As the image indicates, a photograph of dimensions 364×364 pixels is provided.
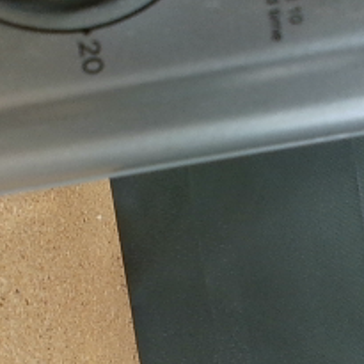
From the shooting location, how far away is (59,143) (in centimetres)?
7.0

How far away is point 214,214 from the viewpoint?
44.1 centimetres

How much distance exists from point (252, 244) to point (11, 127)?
1.236ft

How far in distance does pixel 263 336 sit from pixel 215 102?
0.400 m

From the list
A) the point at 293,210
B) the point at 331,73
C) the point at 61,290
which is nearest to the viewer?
the point at 331,73

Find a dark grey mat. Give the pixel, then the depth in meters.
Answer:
(306, 270), 0.426 meters

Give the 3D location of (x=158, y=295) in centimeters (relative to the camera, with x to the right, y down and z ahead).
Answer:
(-1.9, 9.6, 45.9)

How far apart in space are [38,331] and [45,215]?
6.6 cm

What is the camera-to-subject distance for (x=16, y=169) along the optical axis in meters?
0.073

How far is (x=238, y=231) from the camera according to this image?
43.7cm

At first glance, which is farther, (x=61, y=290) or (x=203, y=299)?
(x=203, y=299)

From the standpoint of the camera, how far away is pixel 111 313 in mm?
412

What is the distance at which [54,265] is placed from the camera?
1.060ft

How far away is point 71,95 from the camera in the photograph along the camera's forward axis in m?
0.070

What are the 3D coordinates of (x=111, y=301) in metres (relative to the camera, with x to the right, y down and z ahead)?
(-0.054, 0.090, 0.414)

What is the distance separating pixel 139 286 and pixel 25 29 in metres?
0.408

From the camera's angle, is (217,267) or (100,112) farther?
(217,267)

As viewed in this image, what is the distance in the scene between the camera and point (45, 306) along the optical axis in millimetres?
303
